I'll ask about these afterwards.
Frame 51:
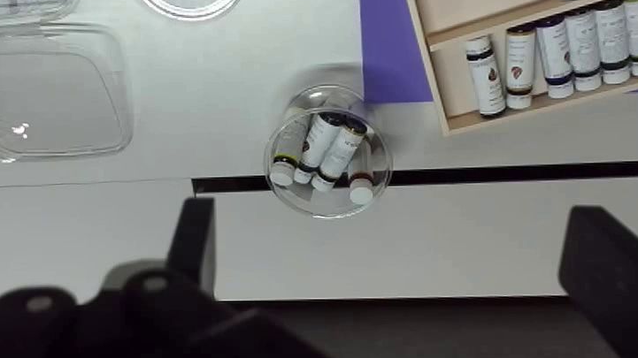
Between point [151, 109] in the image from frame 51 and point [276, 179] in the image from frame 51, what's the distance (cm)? 15.9 centimeters
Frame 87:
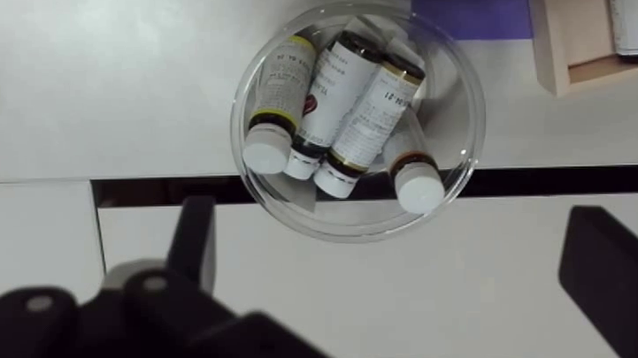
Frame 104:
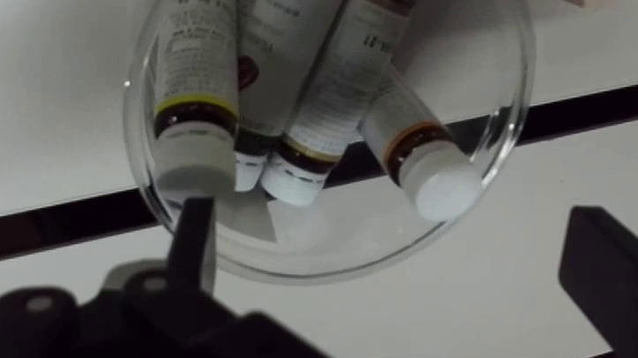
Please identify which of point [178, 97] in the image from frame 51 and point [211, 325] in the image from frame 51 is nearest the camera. point [211, 325] in the image from frame 51
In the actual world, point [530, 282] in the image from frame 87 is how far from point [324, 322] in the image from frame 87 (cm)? 13.7 centimeters
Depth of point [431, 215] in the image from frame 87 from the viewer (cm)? 39.0 centimeters
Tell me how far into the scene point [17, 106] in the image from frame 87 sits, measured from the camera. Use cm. 36.5 centimeters
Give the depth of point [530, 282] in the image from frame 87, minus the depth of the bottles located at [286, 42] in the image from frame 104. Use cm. 24.4 centimeters
